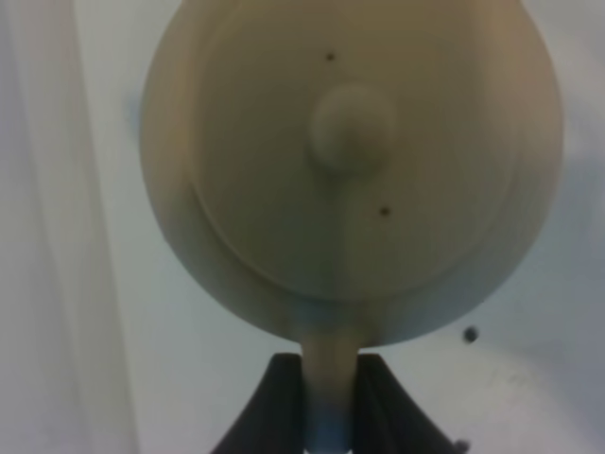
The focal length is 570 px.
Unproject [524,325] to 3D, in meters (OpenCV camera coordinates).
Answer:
(0.080, 0.036, 0.208)

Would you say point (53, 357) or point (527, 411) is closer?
point (527, 411)

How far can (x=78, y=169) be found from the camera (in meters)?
0.25

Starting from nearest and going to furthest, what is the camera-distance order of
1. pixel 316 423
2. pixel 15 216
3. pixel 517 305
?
pixel 316 423 → pixel 517 305 → pixel 15 216

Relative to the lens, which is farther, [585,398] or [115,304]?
[115,304]

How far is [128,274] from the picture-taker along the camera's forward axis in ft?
0.89

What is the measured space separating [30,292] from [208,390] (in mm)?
100

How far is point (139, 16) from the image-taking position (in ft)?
0.71

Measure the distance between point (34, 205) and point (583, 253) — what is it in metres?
0.23

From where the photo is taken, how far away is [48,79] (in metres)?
0.24

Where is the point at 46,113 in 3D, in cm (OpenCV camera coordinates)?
(-10.8, -4.7, 24.7)

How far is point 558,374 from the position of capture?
208 mm

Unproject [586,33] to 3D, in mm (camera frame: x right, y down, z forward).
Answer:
(85, -57, 173)

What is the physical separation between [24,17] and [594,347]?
0.25 m

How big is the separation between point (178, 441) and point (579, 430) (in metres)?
0.21

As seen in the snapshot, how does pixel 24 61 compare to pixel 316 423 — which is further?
pixel 24 61

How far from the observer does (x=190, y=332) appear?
0.27 m

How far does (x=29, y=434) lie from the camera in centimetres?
33.0

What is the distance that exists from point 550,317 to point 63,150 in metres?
0.21

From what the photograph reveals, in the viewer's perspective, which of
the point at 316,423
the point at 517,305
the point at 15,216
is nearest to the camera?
the point at 316,423

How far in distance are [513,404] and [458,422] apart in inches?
0.98

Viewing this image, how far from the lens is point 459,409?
23.1 centimetres

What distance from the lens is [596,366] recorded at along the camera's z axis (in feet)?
0.66
